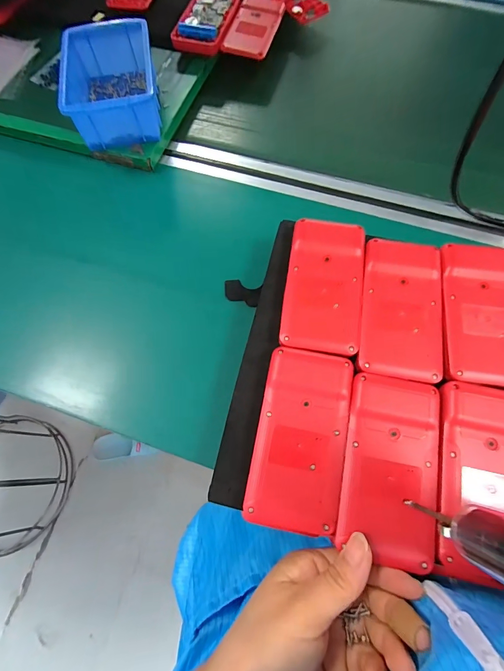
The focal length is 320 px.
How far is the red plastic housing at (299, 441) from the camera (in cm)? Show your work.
Endpoints: (320, 353), (289, 531)
Actual size ≈ 12.8 cm
Apparent size = √((320 - 289)² + (531 - 353)²) = 181 px
Distance from the camera = focal length · actual size / apparent size = 320 · 12.8 / 181 = 22.6 cm
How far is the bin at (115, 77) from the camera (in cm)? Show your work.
Endpoints: (106, 20), (106, 150)
Actual size ≈ 15.0 cm
Apparent size = 150 - 20 = 130 px
Distance from the camera = focal length · actual size / apparent size = 320 · 15.0 / 130 = 36.9 cm
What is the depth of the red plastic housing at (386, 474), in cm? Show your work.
Endpoints: (404, 380), (382, 566)
Actual size ≈ 12.8 cm
Apparent size = √((404 - 382)² + (566 - 380)²) = 187 px
Distance from the camera = focal length · actual size / apparent size = 320 · 12.8 / 187 = 21.9 cm
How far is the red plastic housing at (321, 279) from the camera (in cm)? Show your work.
Endpoints: (333, 222), (317, 352)
Actual size ≈ 10.7 cm
Apparent size = √((333 - 317)² + (352 - 222)²) = 131 px
Distance from the camera = focal length · actual size / apparent size = 320 · 10.7 / 131 = 26.1 cm
